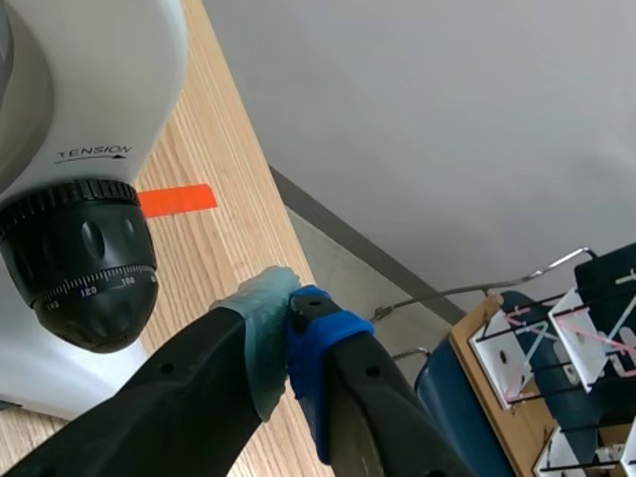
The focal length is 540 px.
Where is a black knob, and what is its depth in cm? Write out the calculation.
Position in the image: (73, 237)
Endpoints: (55, 185), (115, 351)
Apparent span = sqrt((115 - 55)^2 + (351 - 185)^2) = 177 px
Actual span ≈ 6.6 cm
Depth = focal length * actual span / apparent span = 540 * 6.6 / 177 = 20.1 cm
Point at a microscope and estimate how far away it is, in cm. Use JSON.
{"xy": [36, 79], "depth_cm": 14.8}
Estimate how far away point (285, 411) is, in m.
0.40
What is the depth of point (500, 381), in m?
1.04
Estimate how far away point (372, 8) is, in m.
0.98
